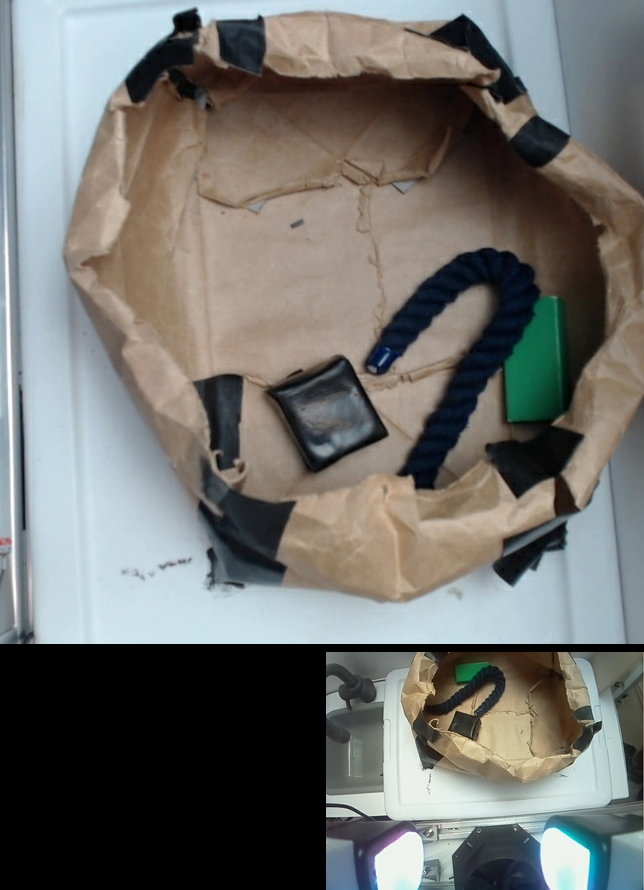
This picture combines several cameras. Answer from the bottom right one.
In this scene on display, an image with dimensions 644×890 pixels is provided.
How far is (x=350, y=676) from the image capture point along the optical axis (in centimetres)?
26.4

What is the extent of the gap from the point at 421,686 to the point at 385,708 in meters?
0.149

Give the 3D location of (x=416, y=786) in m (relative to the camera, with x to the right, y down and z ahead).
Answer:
(-0.109, 0.023, 0.292)

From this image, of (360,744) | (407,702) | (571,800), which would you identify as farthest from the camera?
(360,744)

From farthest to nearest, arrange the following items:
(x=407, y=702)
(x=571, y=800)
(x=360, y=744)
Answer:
(x=360, y=744) → (x=571, y=800) → (x=407, y=702)

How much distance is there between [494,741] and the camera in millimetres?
294

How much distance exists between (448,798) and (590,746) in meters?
0.273

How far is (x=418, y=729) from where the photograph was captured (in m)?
0.183

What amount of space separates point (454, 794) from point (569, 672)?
24.6cm

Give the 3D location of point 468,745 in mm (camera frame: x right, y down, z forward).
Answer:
(-9, -29, 175)

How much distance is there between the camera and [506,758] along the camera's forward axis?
0.290 m

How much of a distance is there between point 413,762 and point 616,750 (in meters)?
0.378

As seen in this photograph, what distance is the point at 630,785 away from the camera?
28.1 cm

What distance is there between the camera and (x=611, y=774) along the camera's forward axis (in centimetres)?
28.3

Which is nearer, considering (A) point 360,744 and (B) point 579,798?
(B) point 579,798

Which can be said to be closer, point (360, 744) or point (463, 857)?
point (463, 857)

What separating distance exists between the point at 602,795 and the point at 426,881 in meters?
0.348

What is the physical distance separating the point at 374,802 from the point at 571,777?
14.27 inches

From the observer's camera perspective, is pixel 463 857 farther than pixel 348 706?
No

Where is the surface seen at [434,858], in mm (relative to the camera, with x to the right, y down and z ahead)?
(-75, 149, 282)

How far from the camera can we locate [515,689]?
300 millimetres

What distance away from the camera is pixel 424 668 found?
20.0 centimetres

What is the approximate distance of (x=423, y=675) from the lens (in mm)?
201
